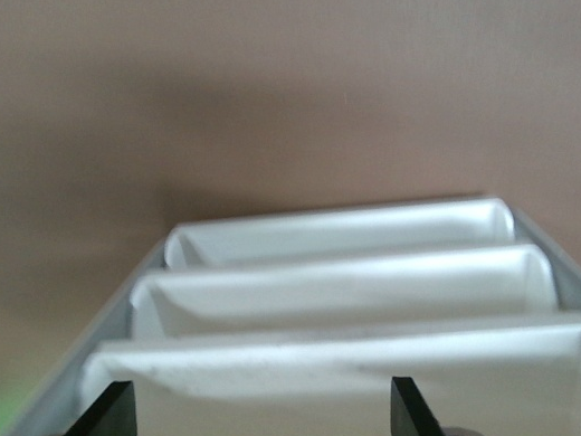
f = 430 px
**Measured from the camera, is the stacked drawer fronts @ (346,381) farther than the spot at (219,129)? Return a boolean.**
False

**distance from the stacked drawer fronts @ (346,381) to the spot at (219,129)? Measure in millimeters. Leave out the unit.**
202

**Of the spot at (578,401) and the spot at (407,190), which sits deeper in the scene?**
spot at (407,190)

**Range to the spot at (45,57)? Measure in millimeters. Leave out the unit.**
315

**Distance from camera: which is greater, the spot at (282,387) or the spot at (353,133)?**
spot at (353,133)

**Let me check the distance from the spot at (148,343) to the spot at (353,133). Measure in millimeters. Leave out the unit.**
199

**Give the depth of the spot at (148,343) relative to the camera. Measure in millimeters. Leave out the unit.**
230

